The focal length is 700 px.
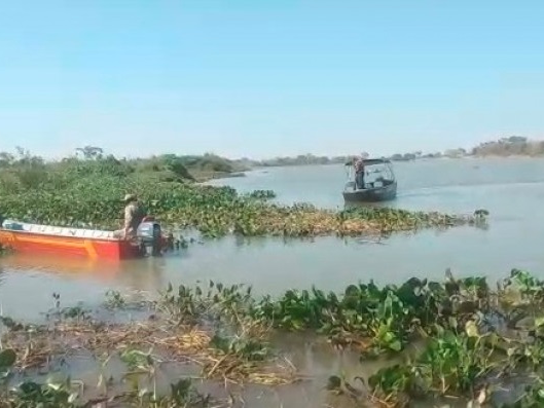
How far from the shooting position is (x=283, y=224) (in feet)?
55.3

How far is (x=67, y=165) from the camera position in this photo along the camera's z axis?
4744 cm

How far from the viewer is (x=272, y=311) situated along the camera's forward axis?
7.20m

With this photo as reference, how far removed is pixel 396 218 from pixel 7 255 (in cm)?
901

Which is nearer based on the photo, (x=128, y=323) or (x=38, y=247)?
(x=128, y=323)

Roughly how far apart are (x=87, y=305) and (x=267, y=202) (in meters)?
18.3

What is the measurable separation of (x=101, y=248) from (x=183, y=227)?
5.92 meters

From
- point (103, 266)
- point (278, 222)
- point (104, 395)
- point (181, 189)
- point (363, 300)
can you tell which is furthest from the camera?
point (181, 189)

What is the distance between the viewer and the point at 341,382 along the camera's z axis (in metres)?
5.43

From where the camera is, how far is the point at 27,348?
6.49m

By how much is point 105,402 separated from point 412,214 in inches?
545

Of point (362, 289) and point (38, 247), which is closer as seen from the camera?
point (362, 289)

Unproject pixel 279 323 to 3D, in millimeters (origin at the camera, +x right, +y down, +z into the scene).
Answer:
(73, 1215, 7148)

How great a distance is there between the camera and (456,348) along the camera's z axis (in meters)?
5.51

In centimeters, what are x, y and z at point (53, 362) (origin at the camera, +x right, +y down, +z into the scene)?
(-200, 145, 646)

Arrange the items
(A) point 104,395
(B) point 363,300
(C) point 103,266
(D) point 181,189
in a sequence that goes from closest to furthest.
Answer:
(A) point 104,395 → (B) point 363,300 → (C) point 103,266 → (D) point 181,189

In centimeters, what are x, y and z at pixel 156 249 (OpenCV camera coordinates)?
(-208, 82, 1271)

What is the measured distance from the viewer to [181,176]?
50.4 meters

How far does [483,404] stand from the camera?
5.01 metres

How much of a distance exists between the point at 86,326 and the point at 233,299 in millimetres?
1593

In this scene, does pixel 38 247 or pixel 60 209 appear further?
pixel 60 209

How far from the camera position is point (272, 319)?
7203 millimetres

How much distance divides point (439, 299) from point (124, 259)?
6678 mm
